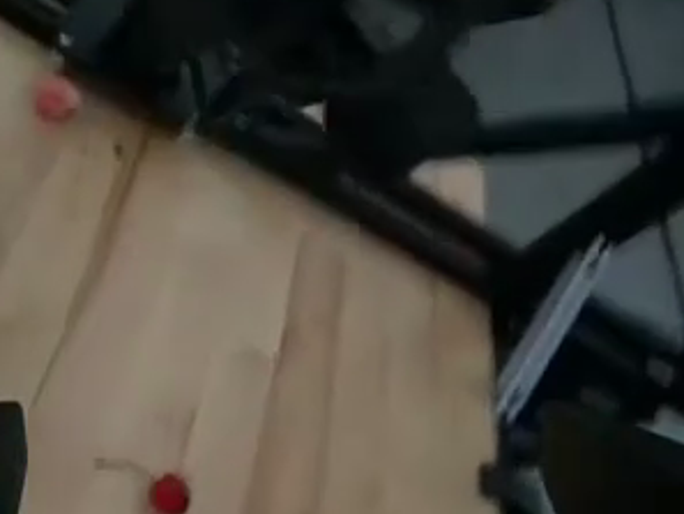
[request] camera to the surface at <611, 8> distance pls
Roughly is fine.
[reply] 4152 mm
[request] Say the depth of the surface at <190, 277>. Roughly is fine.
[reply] 489 mm
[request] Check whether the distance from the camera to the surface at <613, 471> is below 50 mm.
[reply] nope
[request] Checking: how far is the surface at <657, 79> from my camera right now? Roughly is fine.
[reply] 3902 mm
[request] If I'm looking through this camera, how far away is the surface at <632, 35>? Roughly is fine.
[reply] 4044 mm
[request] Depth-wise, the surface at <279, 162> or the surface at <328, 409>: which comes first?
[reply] the surface at <328, 409>
